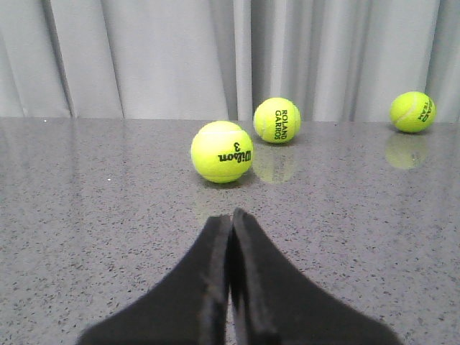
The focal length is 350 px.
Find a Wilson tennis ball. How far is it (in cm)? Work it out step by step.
Position in the image: (221, 150)
Opposite edges: (190, 152), (252, 152)
Span in the image = 252 - 190 = 62 px
True span: about 6.6 cm
Distance from the camera = focal length * true span / span in the image = 350 * 6.6 / 62 = 37.3 cm
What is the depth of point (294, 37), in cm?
60.0
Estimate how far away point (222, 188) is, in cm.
38.0
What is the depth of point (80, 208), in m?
0.34
